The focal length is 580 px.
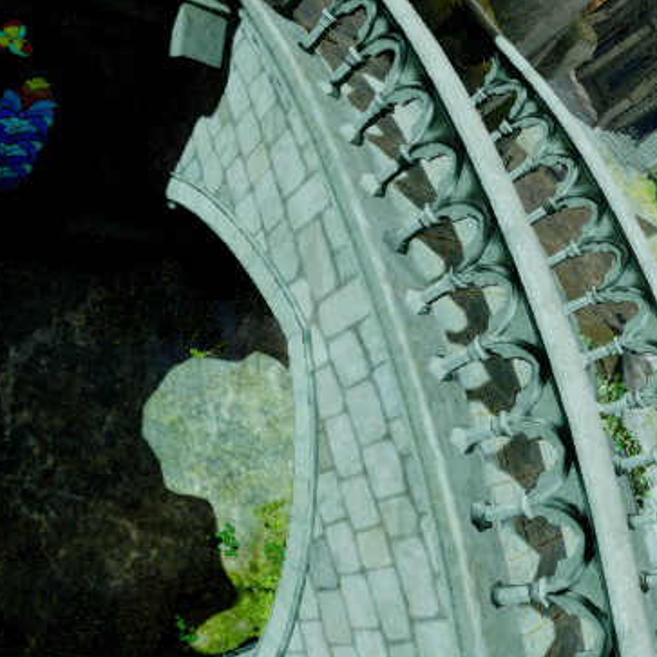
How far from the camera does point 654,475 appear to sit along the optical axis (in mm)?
21531

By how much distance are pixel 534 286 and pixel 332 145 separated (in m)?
2.56

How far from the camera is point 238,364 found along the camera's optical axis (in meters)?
12.8

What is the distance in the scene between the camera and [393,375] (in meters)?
5.40

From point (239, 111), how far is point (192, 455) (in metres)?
6.63

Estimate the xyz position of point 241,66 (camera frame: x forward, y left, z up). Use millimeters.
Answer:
(7314, 1102, 3234)

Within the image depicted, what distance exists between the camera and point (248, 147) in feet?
23.5

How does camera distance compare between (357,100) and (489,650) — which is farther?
(357,100)

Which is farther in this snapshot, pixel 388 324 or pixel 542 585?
pixel 388 324

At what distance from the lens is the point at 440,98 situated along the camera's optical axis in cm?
542

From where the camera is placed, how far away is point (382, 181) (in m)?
5.95

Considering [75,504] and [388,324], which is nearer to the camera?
[388,324]

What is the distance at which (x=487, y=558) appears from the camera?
502cm

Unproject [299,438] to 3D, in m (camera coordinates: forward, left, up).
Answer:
(6.43, 0.34, -1.25)

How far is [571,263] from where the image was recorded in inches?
1090

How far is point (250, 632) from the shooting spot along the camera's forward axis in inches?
381

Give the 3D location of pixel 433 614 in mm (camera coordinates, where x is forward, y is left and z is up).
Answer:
(5141, -931, -2580)

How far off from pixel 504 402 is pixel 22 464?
7655 millimetres

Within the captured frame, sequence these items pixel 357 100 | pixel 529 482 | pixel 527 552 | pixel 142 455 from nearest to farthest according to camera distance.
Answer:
pixel 527 552 → pixel 529 482 → pixel 357 100 → pixel 142 455

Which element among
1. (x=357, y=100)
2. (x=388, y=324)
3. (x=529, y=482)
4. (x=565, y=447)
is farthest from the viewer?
(x=357, y=100)

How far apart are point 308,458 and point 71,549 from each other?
5318 mm

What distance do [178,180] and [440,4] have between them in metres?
5.62

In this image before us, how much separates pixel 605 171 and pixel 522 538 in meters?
4.58
